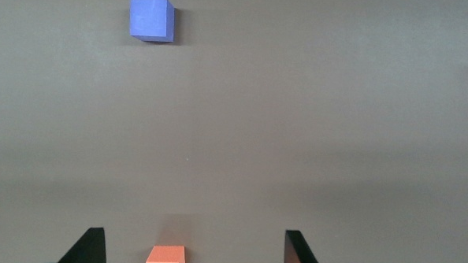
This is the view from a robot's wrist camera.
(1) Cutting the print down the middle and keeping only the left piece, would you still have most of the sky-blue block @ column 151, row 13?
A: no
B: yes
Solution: B
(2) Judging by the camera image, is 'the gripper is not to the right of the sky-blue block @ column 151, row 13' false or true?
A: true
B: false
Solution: B
